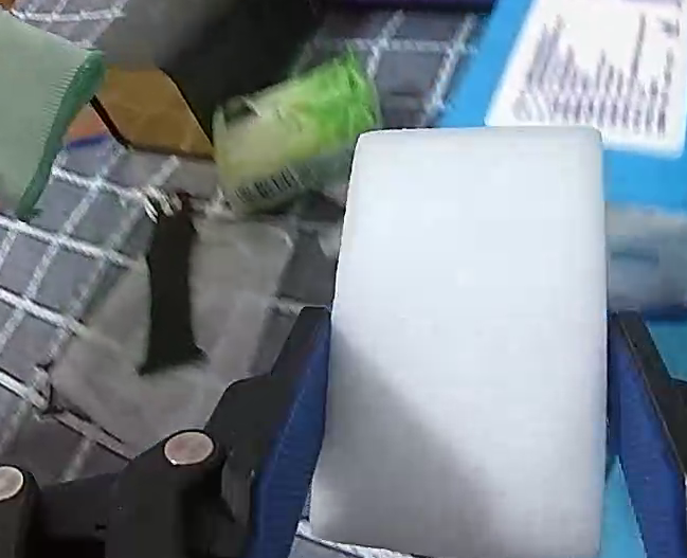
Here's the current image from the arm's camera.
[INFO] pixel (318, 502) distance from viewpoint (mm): 112
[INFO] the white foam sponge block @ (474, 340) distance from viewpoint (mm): 108
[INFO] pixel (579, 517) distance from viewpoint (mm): 96
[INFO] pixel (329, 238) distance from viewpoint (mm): 270
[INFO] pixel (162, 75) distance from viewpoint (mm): 277
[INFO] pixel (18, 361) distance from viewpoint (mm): 287
